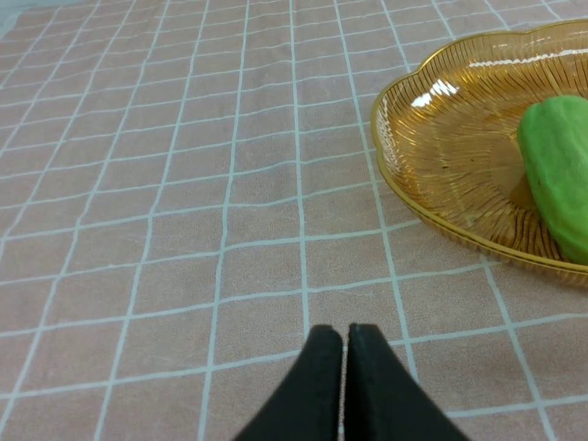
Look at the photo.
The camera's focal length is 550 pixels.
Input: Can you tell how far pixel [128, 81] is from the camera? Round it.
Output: 52 centimeters from the camera.
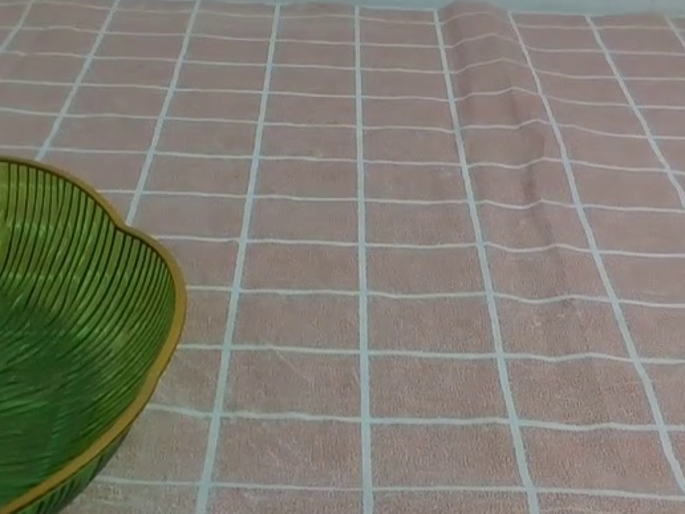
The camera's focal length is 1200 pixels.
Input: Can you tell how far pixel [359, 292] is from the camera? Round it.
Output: 45 centimeters from the camera.
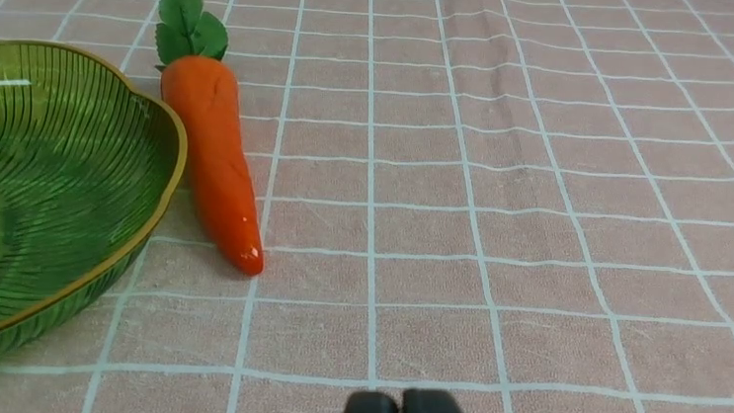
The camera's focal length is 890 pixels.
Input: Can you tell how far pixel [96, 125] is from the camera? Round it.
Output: 43 centimeters from the camera.
